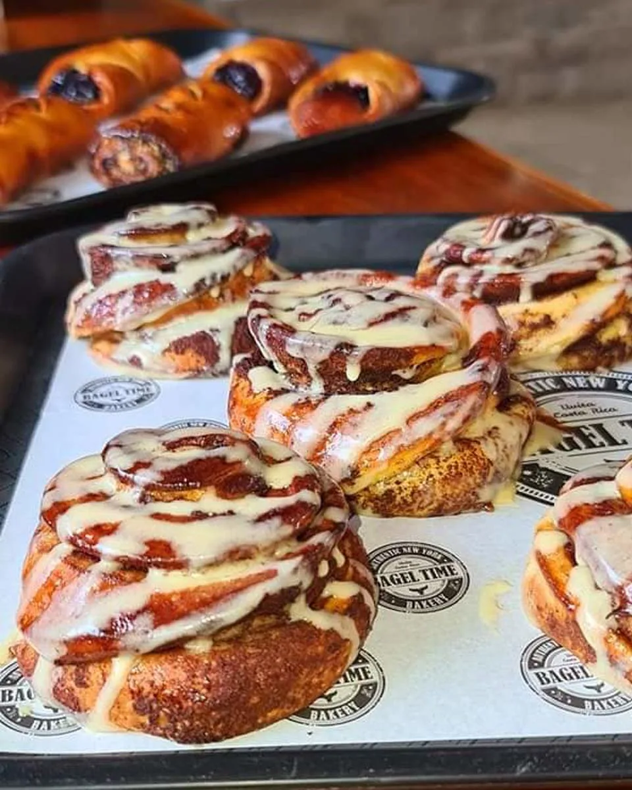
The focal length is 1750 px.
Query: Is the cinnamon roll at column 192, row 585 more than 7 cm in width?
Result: yes
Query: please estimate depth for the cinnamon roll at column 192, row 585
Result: 52.7 cm
